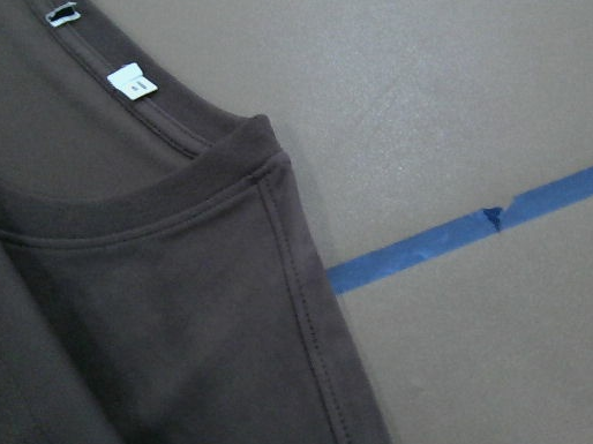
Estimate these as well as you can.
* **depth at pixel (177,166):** 8 inches.
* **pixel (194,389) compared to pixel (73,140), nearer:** Pixel (194,389).
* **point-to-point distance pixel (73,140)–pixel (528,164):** 7 inches.
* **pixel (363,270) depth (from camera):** 7 inches.
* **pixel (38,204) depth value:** 8 inches.
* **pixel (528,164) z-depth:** 8 inches.
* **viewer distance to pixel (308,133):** 8 inches.
